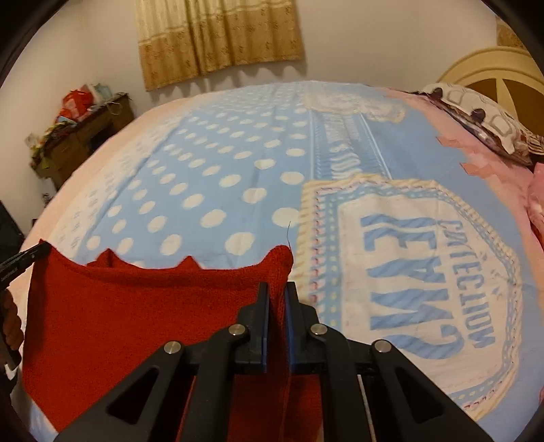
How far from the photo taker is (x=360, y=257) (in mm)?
188

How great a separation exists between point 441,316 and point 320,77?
6.286ft

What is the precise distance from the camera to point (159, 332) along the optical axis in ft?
0.47

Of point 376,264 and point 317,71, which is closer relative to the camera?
point 376,264

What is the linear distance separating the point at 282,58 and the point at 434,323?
1.89m

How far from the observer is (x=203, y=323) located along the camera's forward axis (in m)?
0.15

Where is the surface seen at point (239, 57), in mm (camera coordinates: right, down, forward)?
(-296, -1481, 1263)

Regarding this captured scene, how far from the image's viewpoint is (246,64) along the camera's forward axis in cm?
132.6

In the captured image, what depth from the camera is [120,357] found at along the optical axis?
0.12 metres

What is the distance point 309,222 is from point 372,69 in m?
1.89

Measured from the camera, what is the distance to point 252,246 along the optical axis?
0.684 ft

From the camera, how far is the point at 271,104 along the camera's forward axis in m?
0.54

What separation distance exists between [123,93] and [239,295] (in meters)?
2.56

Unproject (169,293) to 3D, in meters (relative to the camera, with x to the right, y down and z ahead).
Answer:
(-0.096, 0.054, 0.167)

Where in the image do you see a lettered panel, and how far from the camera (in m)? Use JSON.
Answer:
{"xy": [417, 279], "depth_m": 0.163}

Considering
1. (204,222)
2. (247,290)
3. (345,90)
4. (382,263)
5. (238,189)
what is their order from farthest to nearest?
(345,90) > (238,189) > (204,222) > (382,263) > (247,290)

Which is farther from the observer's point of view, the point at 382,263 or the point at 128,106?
the point at 128,106

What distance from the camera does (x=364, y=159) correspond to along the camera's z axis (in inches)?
11.48
